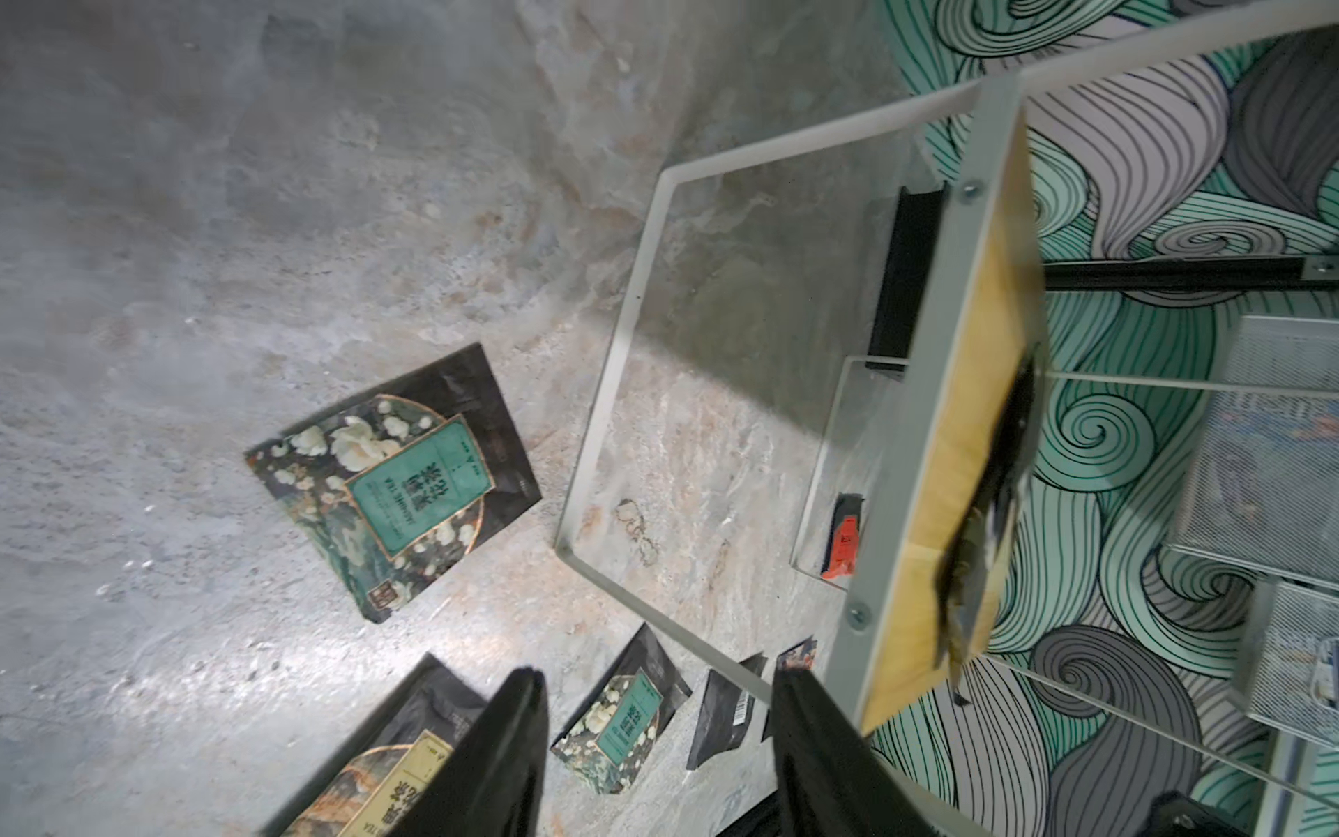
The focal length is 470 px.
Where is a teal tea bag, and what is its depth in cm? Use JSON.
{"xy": [393, 483], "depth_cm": 18.5}
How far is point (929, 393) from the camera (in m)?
0.14
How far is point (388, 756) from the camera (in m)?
0.20
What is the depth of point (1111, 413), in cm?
68.1
